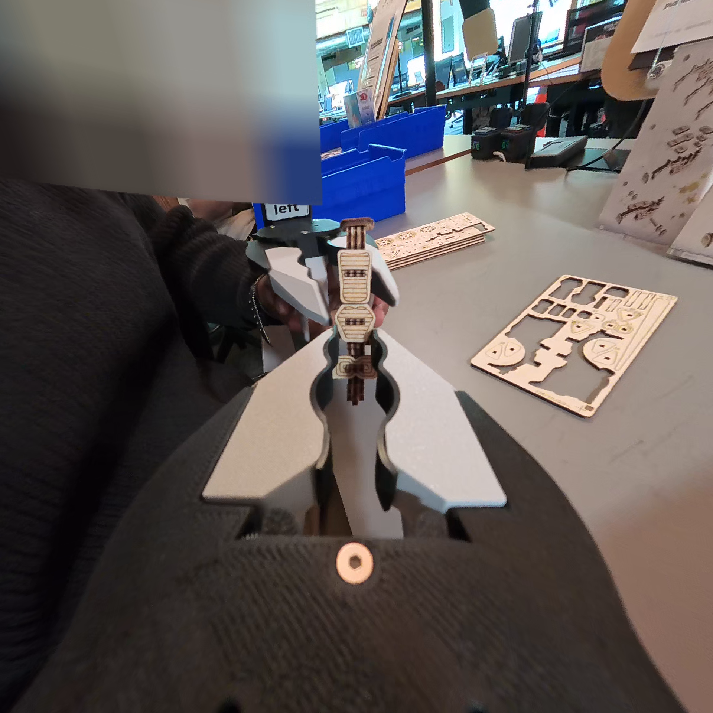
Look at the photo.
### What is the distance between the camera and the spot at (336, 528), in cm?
Estimated at 18.8 cm.

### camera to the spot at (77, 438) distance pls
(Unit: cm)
Estimated at 16.7 cm.

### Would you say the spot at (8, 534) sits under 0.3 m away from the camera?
Yep.

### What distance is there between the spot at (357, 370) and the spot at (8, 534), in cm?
17.2 cm or so.

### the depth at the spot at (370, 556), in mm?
51 mm, roughly.

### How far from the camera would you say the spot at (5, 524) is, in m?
I'd estimate 0.133 m.

